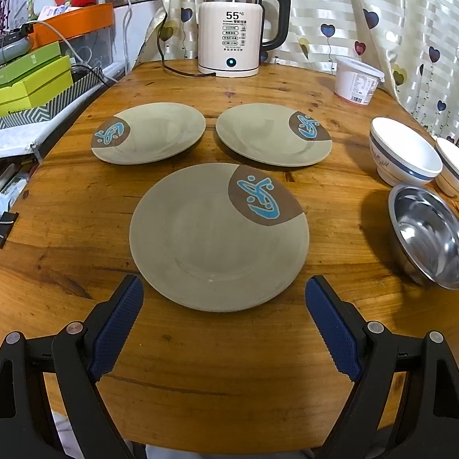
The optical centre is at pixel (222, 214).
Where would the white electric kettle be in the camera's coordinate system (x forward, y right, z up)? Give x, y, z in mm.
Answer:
(354, 19, 401)
